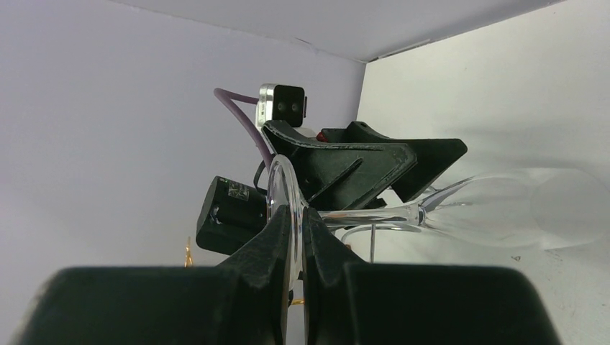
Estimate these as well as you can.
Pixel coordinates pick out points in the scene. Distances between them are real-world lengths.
Can you estimate how far the spot at pixel (295, 317) is from the spot at pixel (248, 267)? Answer: 816mm
Can you estimate how far the spot at pixel (193, 139) is from the spot at pixel (51, 19)? Answer: 324mm
Can you estimate how far the spot at pixel (557, 214) is from the spot at pixel (457, 46)? Answer: 281mm
